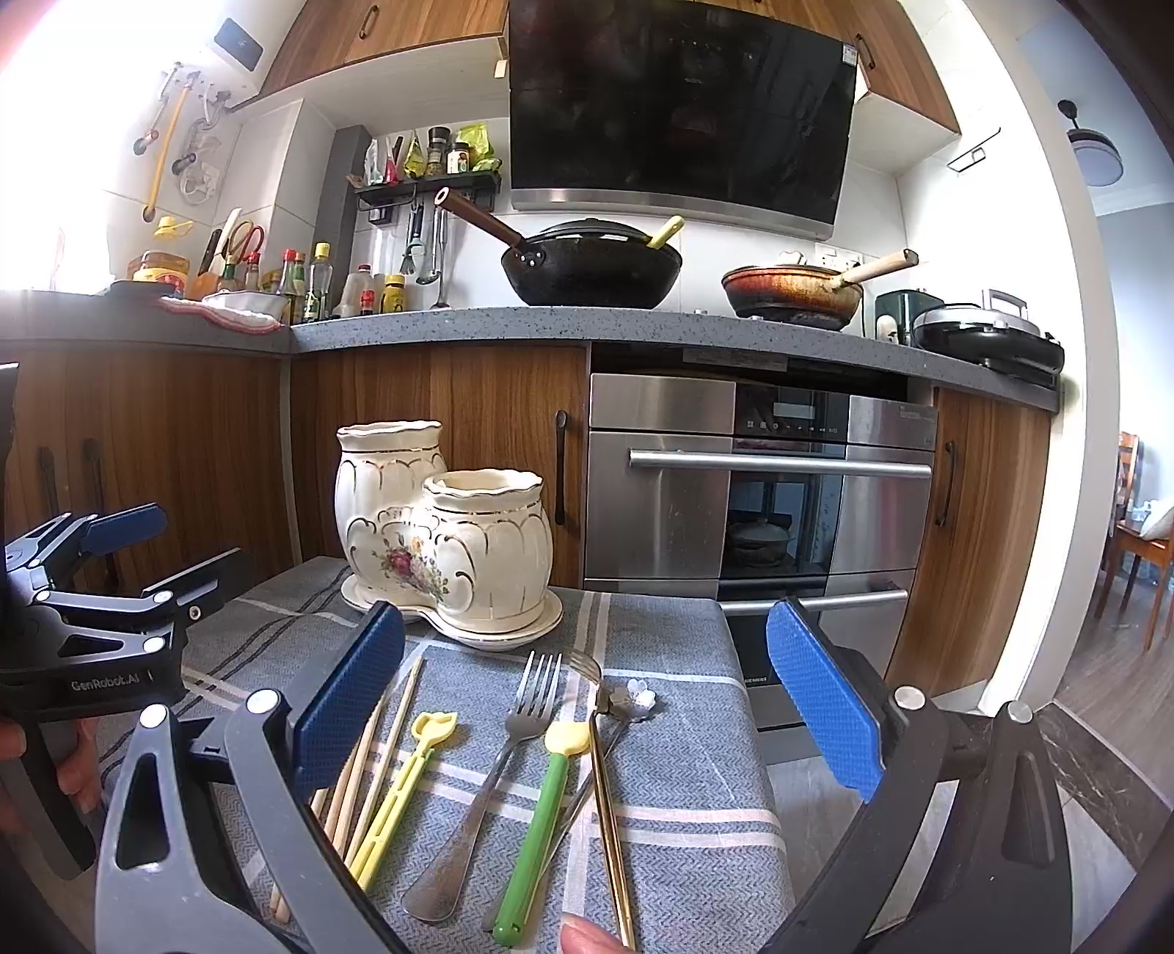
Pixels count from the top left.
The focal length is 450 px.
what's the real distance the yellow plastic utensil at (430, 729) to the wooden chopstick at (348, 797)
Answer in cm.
6.4
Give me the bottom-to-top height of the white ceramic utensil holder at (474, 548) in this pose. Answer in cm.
14.6
